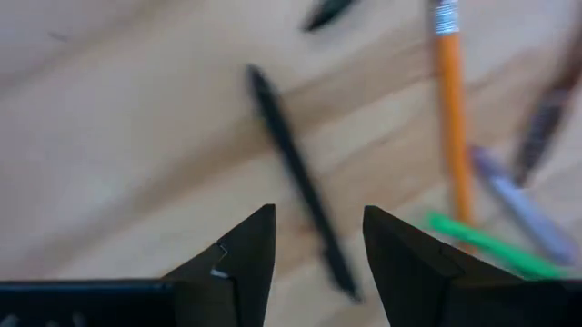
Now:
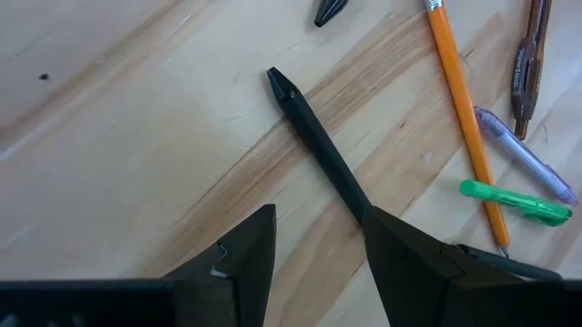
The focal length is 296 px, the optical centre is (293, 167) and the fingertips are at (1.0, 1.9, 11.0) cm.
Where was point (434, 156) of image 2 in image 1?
[411, 180]
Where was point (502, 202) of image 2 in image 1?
[473, 244]
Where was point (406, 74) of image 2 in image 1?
[400, 93]
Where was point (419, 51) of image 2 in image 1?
[420, 73]
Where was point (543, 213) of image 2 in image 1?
[523, 266]
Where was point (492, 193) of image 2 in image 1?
[462, 232]
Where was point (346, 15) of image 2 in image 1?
[344, 27]
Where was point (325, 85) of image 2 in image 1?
[309, 89]
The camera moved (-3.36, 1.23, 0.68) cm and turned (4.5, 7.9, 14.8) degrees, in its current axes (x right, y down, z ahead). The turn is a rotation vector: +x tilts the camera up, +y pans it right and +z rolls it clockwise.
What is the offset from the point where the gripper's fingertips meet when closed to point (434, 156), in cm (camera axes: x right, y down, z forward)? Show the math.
In image 1: (411, 180)
Lens distortion: small
Without the rotation = (411, 180) rotated by (-4.5, -7.9, -14.8) degrees = (369, 178)
Shift in x = 369 − 434 = -65 px
Pixels from centre = 369 − 293 = 76 px
Depth = (focal length × move right − pixels from centre × move ahead) / shift = (296 × (-3.36) − 76 × 0.68) / (-65) = (-994.56 − 51.68) / (-65) = -1046.24 / (-65) = 16.1 cm
Right of the camera = (x − centre x) × depth / focal length = (434 − 293) × 16.1 / 296 = 7.7 cm
Down from the camera = (y − centre y) × depth / focal length = (156 − 167) × 16.1 / 296 = -0.6 cm
From the fingertips = (right, down, depth) − fingertips = (7.7, -0.6, 16.1) − (1.0, 1.9, 11.0) = (6.7, -2.5, 5.1) cm
Between the fingers? no
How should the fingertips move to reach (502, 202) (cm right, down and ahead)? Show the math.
In image 1: (473, 244)
Lens distortion: small
Without the rotation = (473, 244) rotated by (-4.5, -7.9, -14.8) degrees = (439, 221)
Shift in x = 439 − 502 = -63 px
Pixels from centre = 439 − 293 = 146 px
Depth = (focal length × move right − pixels from centre × move ahead) / shift = (296 × (-3.36) − 146 × 0.68) / (-63) = (-994.56 − 99.28) / (-63) = -1093.84 / (-63) = 17.4 cm
Right of the camera ≈ 12.5 cm
Down from the camera ≈ 2.1 cm
From the fingertips = (right, down, depth) − fingertips = (12.5, 2.1, 17.4) − (1.0, 1.9, 11.0) = (11.5, 0.2, 6.4) cm
Between the fingers? no
